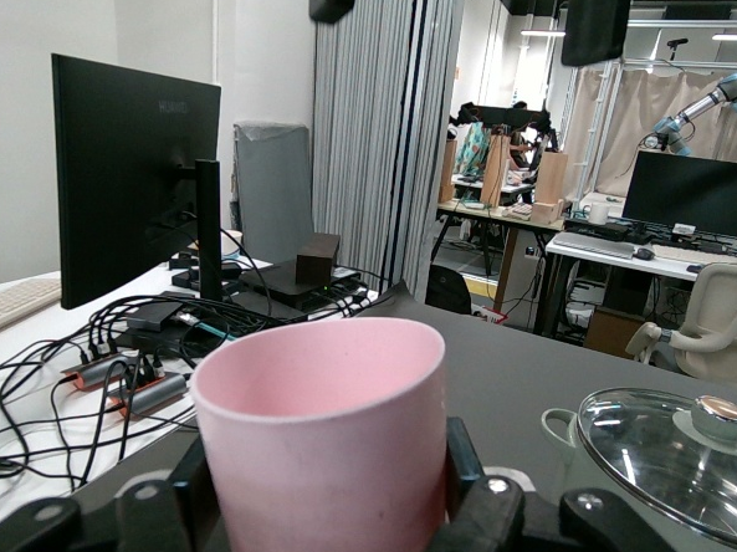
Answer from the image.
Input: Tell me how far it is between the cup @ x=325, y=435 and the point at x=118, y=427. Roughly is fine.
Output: 65 centimeters.
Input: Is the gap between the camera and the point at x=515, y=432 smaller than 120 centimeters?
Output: Yes.
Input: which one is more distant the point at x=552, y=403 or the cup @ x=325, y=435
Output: The point at x=552, y=403.
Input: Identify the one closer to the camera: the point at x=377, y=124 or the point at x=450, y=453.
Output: The point at x=450, y=453.
